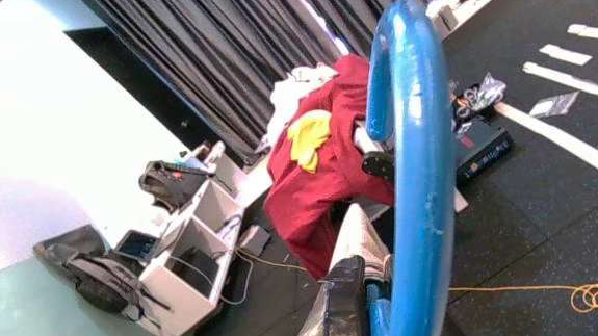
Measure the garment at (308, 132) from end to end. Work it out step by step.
Physical size ≈ 17.4 cm
Opposite edges: (297, 160), (317, 110)
Size in the image = √((317 − 297)² + (160 − 110)²) = 54 px
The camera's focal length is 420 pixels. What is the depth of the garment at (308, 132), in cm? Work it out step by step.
Depth = focal length × physical size ÷ size in the image = 420 × 17.4 ÷ 54 = 135.3 cm
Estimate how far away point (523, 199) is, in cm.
119.5
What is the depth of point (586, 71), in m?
1.379
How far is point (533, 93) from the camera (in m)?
1.511
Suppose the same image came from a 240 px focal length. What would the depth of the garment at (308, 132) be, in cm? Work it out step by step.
Depth = focal length × physical size ÷ size in the image = 240 × 17.4 ÷ 54 = 77.3 cm
